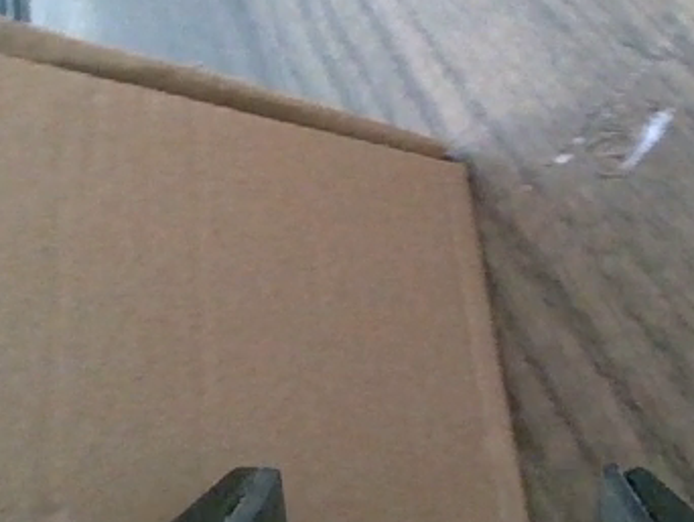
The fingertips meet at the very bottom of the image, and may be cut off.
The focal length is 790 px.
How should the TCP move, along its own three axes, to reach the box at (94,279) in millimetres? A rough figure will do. It's 46 mm to the left, 21 mm up and 20 mm forward.
